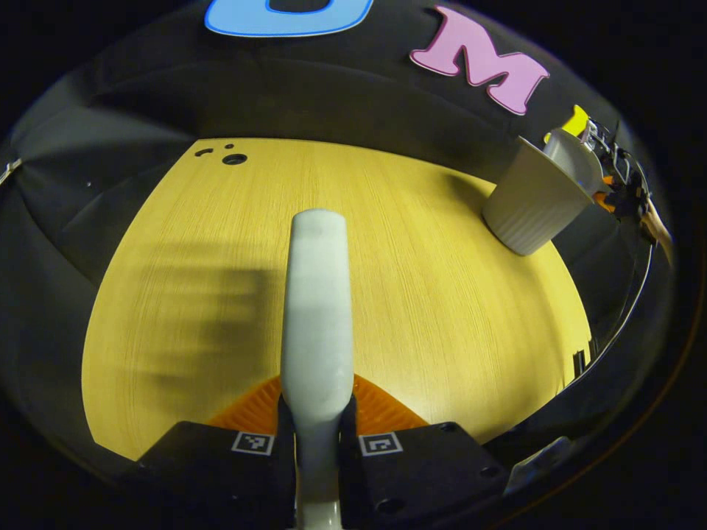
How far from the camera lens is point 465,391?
24.6 centimetres

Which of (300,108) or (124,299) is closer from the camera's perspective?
(124,299)

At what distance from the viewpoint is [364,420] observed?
0.085 meters

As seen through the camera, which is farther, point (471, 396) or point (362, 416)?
point (471, 396)

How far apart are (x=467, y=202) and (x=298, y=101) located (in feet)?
1.540

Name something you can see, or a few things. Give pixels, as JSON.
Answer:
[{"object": "bin", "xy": [532, 202]}]

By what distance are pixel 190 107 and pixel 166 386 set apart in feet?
1.909

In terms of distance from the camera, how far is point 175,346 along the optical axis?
0.606 ft

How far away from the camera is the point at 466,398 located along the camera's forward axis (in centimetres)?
24.1

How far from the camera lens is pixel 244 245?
0.942 ft

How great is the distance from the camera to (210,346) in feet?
0.658

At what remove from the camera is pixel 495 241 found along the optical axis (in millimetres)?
465

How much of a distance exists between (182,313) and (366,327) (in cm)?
21.6

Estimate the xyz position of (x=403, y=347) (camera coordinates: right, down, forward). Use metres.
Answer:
(0.063, 0.111, 0.265)

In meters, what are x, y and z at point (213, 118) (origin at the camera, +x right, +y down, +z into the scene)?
(-0.293, -0.384, 0.360)

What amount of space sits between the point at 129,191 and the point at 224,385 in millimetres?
497

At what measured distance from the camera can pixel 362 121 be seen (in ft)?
1.473

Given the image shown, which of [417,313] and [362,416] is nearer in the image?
[362,416]
